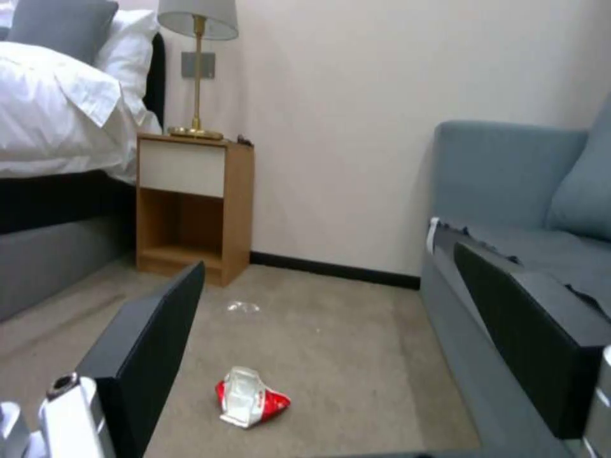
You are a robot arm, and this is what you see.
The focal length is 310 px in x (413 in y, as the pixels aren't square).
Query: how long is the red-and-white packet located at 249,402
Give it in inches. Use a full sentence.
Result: The maximum extent of the red-and-white packet located at 249,402 is roughly 4.7 in.
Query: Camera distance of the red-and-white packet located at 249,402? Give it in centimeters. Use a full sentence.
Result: The red-and-white packet located at 249,402 has a depth from the camera of 63.8 cm.
